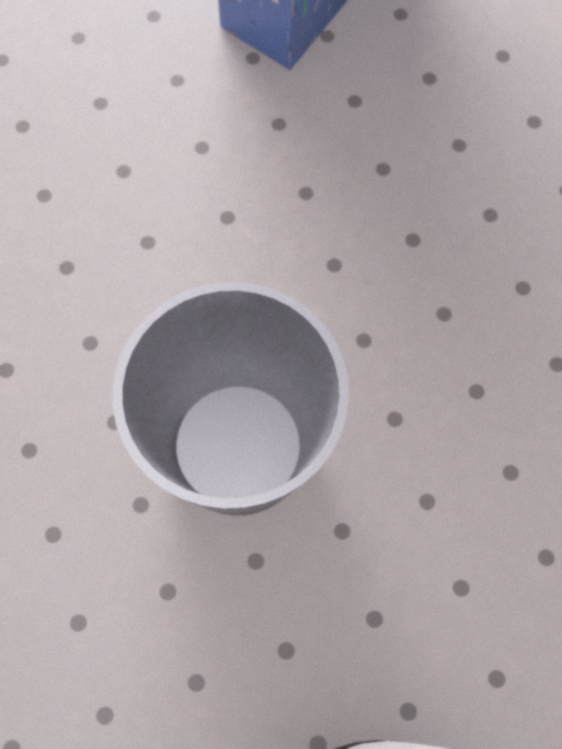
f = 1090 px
Q1. The cup at pixel (230, 396) is how far from the camera, in centimetres? Roughly is fine.
A1. 42 cm

Q2. Quick one: depth of the spot at pixel (0, 358), in centimetres? Roughly is fine.
A2. 43 cm

Q3. Estimate the camera's range to the spot at pixel (231, 13). In centimetres, please. Roughly is fine.
A3. 46 cm

Q4. What's the depth to the spot at pixel (304, 349), in centimetres? Roughly is fine.
A4. 37 cm

Q5. Give the depth of the spot at pixel (277, 478) relative to the camera. In centimetres, please. Roughly is fine.
A5. 41 cm

Q6. From where this photo was taken, how far away is the spot at pixel (180, 472), in centimetres? Roughly is fine.
A6. 41 cm

Q7. Is the spot at pixel (284, 191) less than 20 cm away from where the picture was taken?
A7. no

